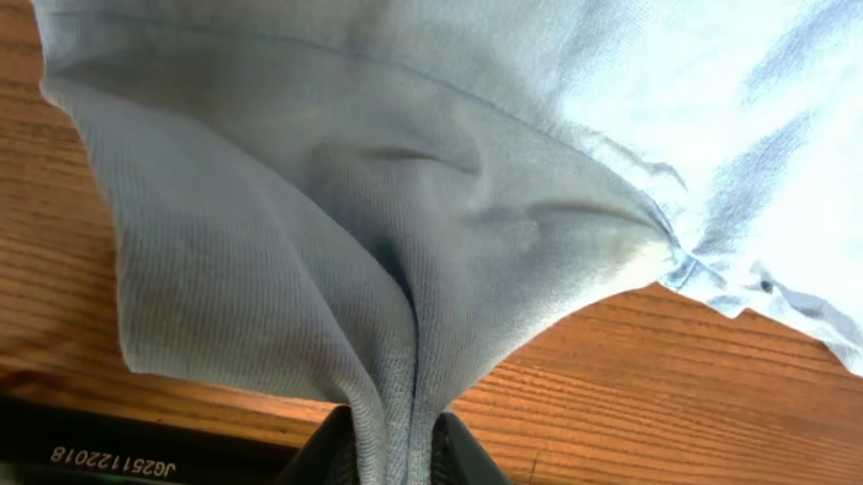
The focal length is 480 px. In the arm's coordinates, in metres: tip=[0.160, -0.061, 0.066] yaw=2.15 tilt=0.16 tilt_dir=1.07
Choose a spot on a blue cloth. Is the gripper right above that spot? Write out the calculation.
Blue cloth: pixel (404, 172)
Where the gripper would land: (381, 265)
Gap right in the picture ≈ 0.008 m
Gap up in the picture ≈ 0.023 m
Picture right, in the arm's axes = (cos(yaw), sin(yaw)) = (cos(2.15), sin(2.15)) = (-0.547, 0.837)
Picture up, in the arm's axes = (-sin(yaw), cos(yaw)) = (-0.837, -0.547)
Move = gap right × picture right + gap up × picture up = 0.008 × (-0.547, 0.837) + 0.023 × (-0.837, -0.547) = (-0.024, -0.006) m
New position = tip + move = (0.160, -0.061) + (-0.024, -0.006) = (0.136, -0.067) m
Distance to move = √((-0.024)² + (-0.006)²) = 0.025 m
Lined up (within 0.02 m)? 0.025 ≥ 0.02, so no
